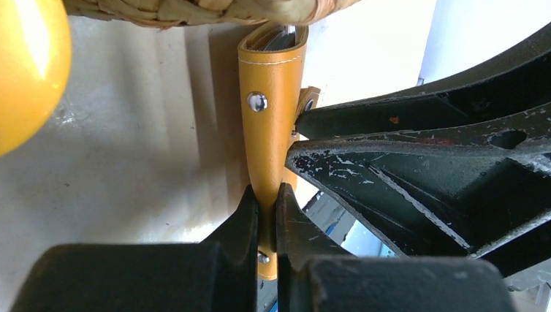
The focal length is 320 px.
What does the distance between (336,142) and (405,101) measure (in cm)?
3.9

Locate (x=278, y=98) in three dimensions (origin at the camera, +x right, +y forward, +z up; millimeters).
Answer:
(1, 101, 18)

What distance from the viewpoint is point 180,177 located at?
0.125 meters

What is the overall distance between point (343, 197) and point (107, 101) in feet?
0.320

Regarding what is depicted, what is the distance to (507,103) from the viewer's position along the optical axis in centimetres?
12.8

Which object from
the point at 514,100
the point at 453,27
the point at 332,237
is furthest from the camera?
the point at 453,27

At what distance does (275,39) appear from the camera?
11.3 cm

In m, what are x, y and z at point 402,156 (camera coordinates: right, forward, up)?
(0.047, 0.118, 0.000)

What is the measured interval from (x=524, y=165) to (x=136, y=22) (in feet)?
0.377

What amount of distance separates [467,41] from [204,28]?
66.0 centimetres

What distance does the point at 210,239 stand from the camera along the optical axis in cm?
8.5

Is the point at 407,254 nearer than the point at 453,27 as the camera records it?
Yes

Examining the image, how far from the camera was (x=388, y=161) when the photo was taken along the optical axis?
0.399ft

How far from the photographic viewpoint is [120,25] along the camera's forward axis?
0.087 metres

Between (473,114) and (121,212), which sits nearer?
(121,212)

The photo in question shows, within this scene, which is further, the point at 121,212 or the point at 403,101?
the point at 403,101

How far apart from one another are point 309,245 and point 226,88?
3.13 inches

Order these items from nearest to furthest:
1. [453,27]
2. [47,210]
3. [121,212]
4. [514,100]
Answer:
[47,210]
[121,212]
[514,100]
[453,27]

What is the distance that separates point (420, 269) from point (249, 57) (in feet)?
0.256

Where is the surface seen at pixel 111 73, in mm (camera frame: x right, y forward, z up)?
(-47, 89, 24)

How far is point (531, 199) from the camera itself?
10.5cm

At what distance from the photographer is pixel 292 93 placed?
0.342 feet

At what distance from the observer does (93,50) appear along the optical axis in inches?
3.24
